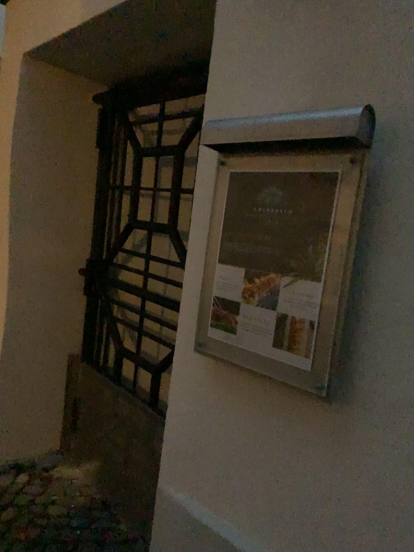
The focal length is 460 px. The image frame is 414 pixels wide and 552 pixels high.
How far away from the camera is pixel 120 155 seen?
2.47 metres

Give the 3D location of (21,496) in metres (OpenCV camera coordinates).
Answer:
(-0.88, 1.08, 2.19)

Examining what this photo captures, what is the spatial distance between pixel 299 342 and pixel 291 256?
186 millimetres

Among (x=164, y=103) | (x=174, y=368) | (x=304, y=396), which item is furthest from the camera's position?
(x=164, y=103)

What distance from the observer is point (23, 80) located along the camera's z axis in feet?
7.43

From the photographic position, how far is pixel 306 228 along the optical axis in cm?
97

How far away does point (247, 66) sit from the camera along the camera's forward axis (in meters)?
1.14

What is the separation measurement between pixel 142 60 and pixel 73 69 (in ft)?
1.55

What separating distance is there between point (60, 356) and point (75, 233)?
693 mm

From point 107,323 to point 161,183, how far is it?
2.74 feet

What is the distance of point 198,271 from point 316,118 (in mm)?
498

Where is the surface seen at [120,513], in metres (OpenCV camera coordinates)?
(-0.39, 1.10, 2.08)

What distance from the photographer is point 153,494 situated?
192 cm

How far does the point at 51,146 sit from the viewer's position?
2365 mm

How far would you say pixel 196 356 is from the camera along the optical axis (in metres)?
1.24

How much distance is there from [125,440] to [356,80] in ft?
5.83

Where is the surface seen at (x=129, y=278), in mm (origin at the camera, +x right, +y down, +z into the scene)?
(-395, 42, 2354)

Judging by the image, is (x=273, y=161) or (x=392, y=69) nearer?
(x=392, y=69)

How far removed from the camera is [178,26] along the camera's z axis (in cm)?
169

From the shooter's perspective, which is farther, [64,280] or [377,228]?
[64,280]

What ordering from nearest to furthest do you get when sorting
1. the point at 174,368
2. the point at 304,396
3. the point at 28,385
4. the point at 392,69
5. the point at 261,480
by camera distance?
1. the point at 392,69
2. the point at 304,396
3. the point at 261,480
4. the point at 174,368
5. the point at 28,385

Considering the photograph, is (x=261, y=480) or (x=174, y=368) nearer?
(x=261, y=480)

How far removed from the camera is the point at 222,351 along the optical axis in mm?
1129
